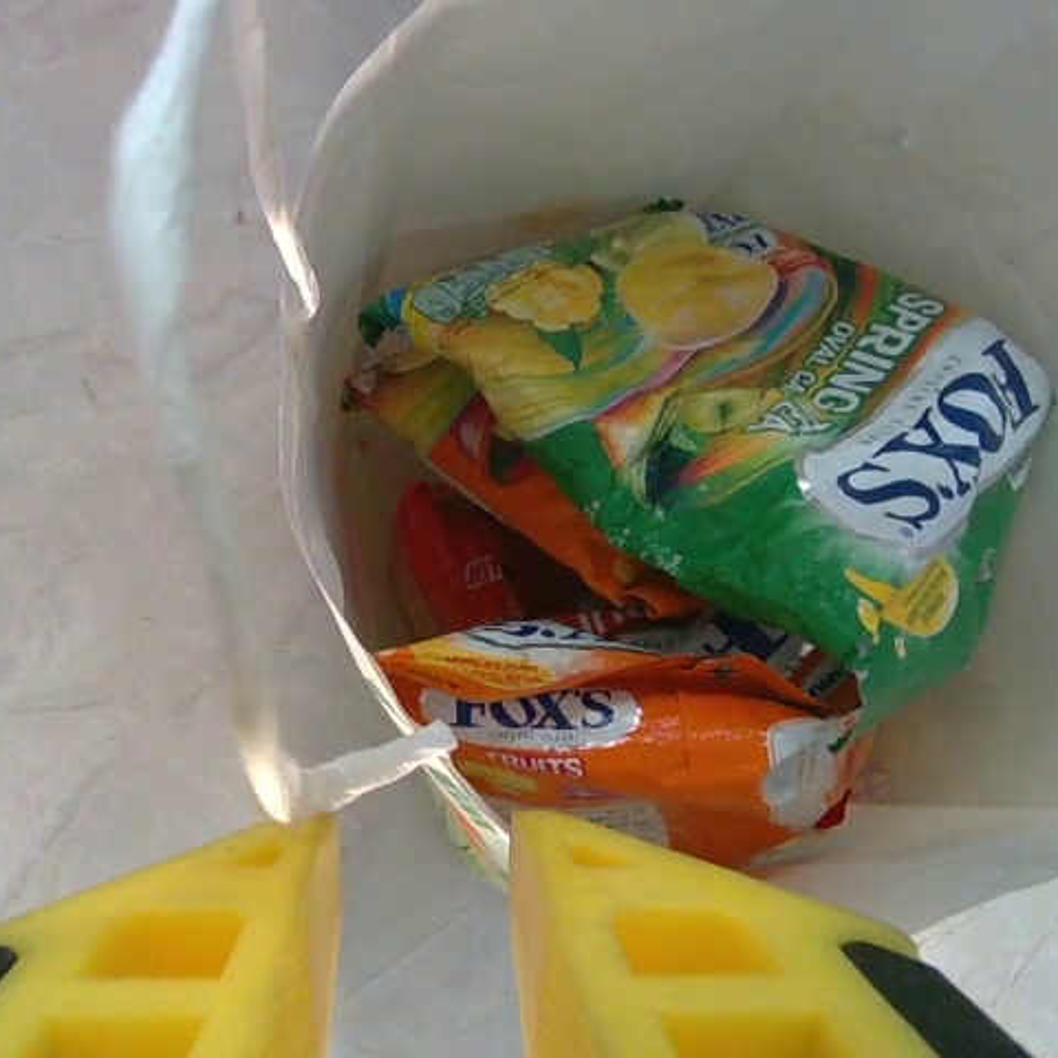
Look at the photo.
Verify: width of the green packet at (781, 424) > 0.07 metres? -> Yes.
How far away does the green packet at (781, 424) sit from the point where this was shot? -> It's about 18.5 centimetres away.
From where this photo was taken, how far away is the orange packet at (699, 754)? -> Roughly 16.8 centimetres.
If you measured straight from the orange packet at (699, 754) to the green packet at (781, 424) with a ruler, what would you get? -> roughly 7.3 centimetres
